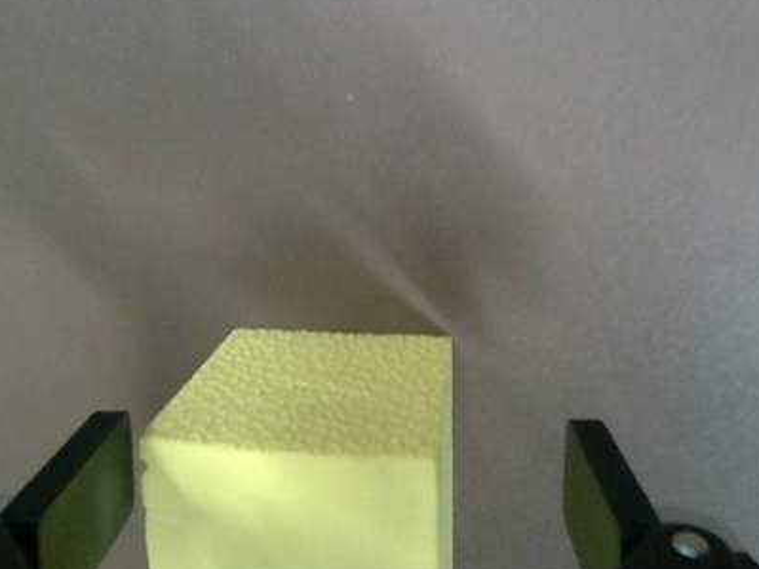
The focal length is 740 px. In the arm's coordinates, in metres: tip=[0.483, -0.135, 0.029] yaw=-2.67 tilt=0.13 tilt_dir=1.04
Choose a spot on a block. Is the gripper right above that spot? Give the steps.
Block: at (303, 474)
Where the gripper would land: (349, 456)
Gap right in the image ≈ -0.004 m
Gap up in the image ≈ 0.009 m (measured in the arm's xy plane; from this camera angle, the point appears below the landing spot)
Image right, in the arm's axes = (cos(yaw), sin(yaw)) = (cos(-2.67), sin(-2.67)) = (-0.891, -0.454)
Image up, in the arm's axes = (-sin(yaw), cos(yaw)) = (0.454, -0.891)
Move = gap right × image right + gap up × image up = -0.004 × (-0.891, -0.454) + 0.009 × (0.454, -0.891) = (0.008, -0.006) m
Goal = tip + move = (0.483, -0.135) + (0.008, -0.006) = (0.491, -0.141) m
Length of the move = √(0.008² + (-0.006)²) = 0.010 m
Lined up (within 0.02 m)? 0.010 < 0.02, so yes
